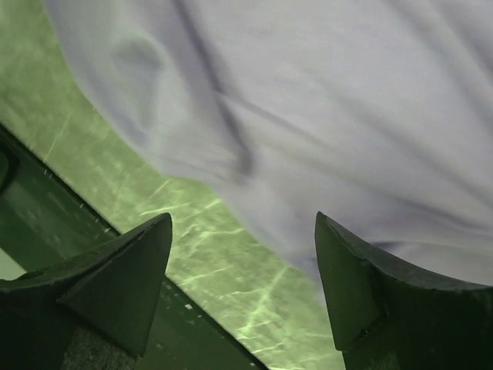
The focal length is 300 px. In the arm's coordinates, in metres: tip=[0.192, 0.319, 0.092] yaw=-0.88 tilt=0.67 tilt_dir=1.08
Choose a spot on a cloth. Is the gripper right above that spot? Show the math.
Cloth: at (347, 109)
Spot straight below the gripper: (278, 181)
Error right in the image ≈ 0.045 m
Error up in the image ≈ 0.051 m
Image right, in the arm's axes = (cos(yaw), sin(yaw)) = (cos(-0.88), sin(-0.88)) = (0.637, -0.771)
Image up, in the arm's axes = (-sin(yaw), cos(yaw)) = (0.771, 0.637)
Move = error right × image right + error up × image up = 0.045 × (0.637, -0.771) + 0.051 × (0.771, 0.637) = (0.068, -0.002) m
Target = tip + move = (0.192, 0.319) + (0.068, -0.002) = (0.260, 0.317) m
Length of the move = √(0.068² + (-0.002)²) = 0.068 m
Lined up (within 0.02 m)? 0.068 ≥ 0.02, so no
